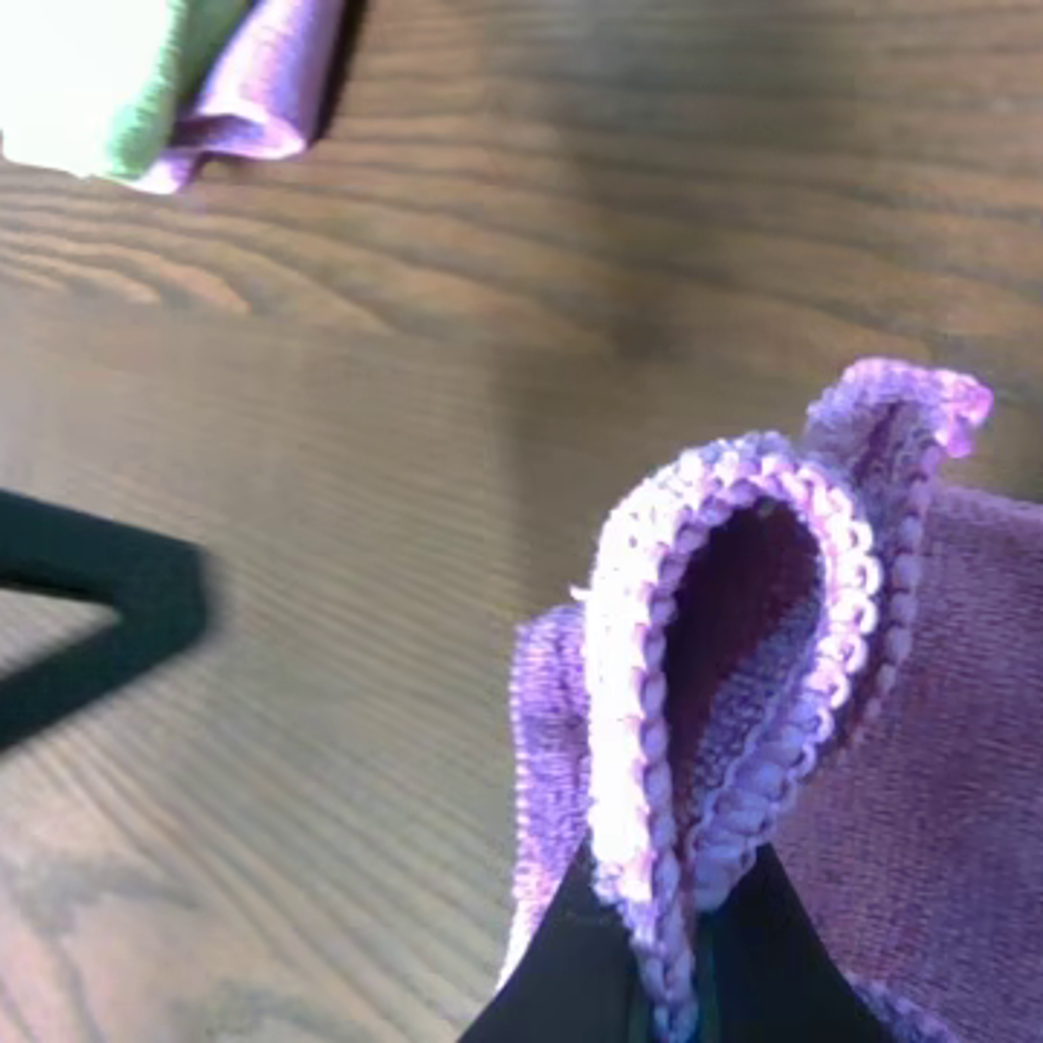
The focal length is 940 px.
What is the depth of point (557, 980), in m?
0.06
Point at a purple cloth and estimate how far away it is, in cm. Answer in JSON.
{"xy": [253, 114], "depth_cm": 30.2}
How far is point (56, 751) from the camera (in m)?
0.34
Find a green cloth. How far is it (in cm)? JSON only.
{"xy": [85, 68], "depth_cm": 30.3}
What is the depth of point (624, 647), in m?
0.07
